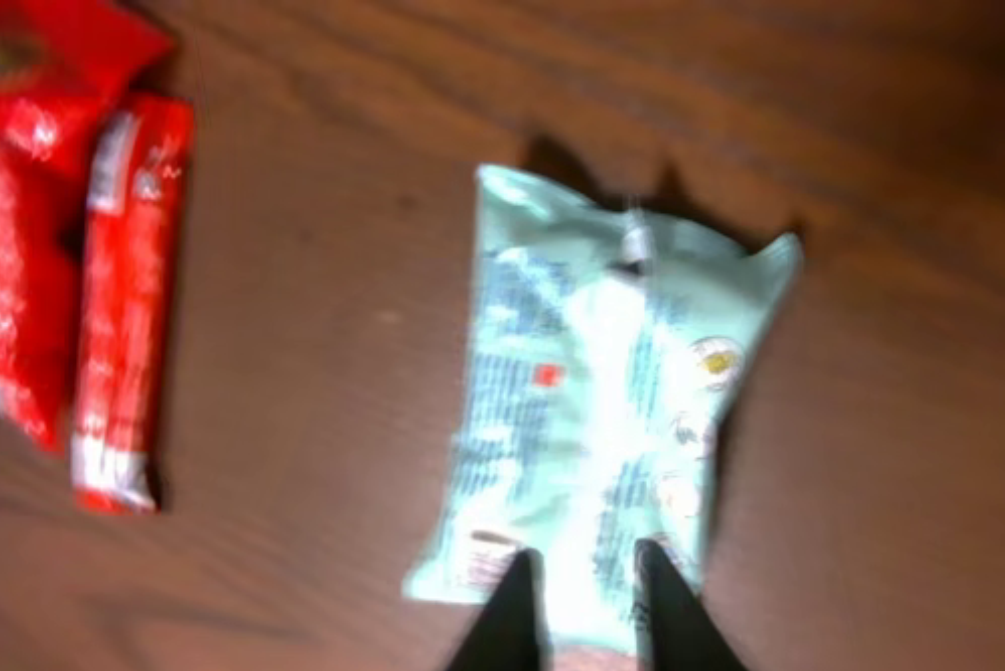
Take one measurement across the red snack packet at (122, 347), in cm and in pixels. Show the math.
True size ≈ 15.3 cm
Opposite edges: (106, 510), (148, 95)
Apparent size = √((148 - 106)² + (510 - 95)²) = 417 px
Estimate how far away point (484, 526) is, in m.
0.185
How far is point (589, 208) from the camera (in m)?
0.174
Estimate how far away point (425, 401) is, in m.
0.208
